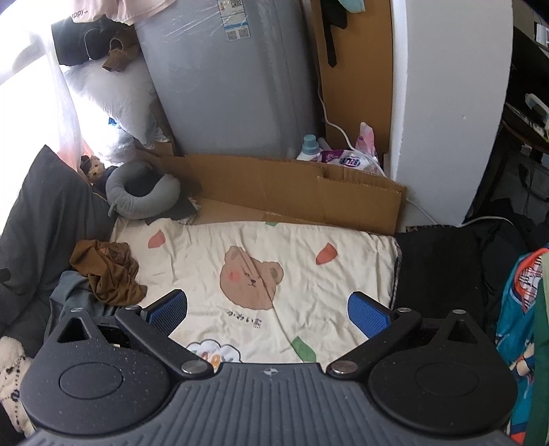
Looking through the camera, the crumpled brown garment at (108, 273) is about 68.8 cm away.
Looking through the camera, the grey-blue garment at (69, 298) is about 59.2 cm away.
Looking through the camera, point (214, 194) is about 97.5 cm away.
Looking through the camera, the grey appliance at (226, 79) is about 60.4 cm away.
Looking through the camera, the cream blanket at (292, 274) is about 70.9 cm away.
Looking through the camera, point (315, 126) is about 88.3 cm away.
